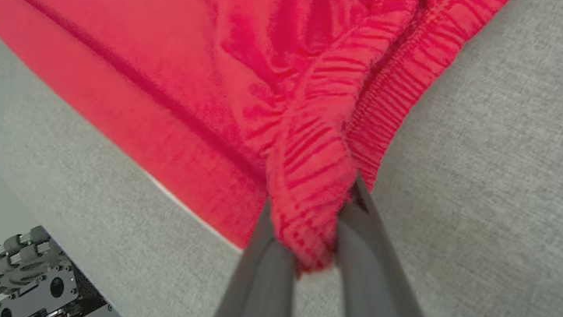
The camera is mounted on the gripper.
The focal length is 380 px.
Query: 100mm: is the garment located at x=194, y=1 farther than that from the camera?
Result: yes
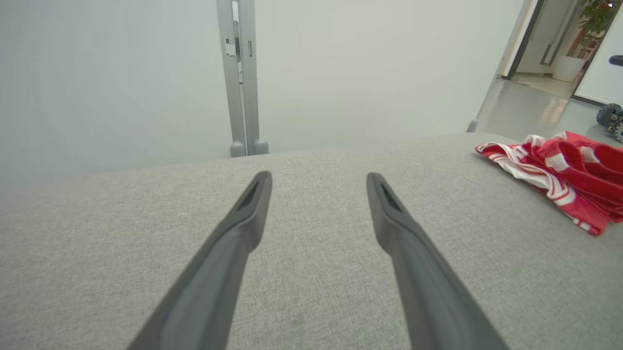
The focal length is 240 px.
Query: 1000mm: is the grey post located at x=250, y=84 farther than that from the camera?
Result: no
